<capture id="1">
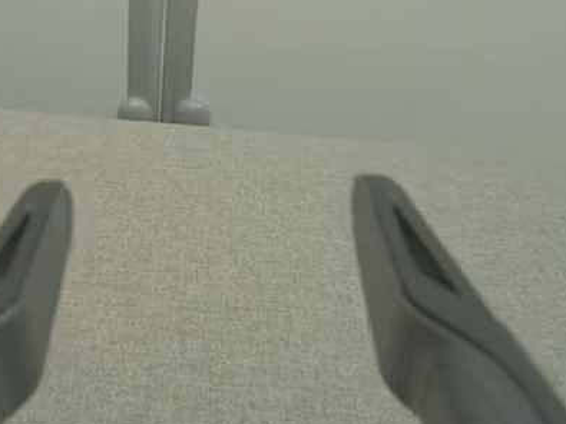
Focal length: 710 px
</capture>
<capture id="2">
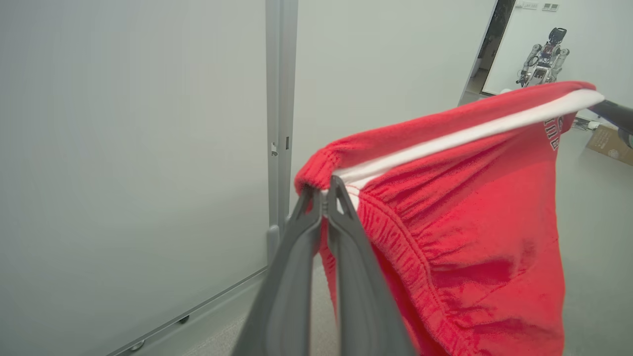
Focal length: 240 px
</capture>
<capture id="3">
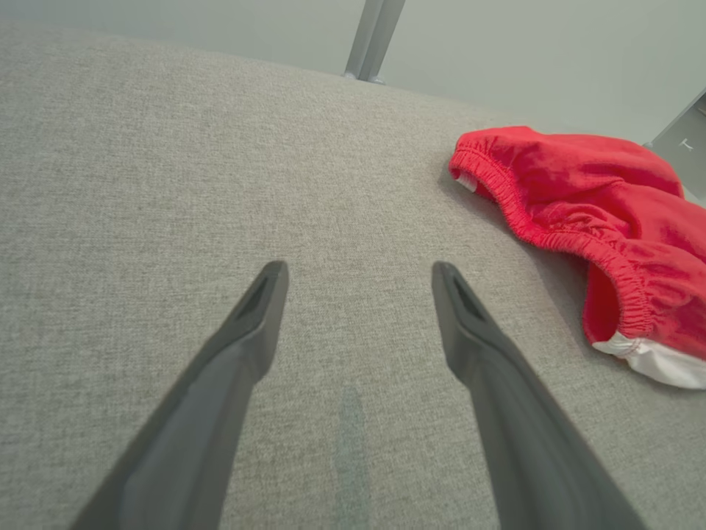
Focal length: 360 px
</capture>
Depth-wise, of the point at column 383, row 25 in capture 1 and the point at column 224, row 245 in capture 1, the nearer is the point at column 224, row 245 in capture 1.
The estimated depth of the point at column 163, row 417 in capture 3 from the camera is 61 millimeters.
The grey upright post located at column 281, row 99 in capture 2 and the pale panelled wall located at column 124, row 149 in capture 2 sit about 309 millimeters from each other.
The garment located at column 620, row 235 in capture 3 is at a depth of 216 millimeters.
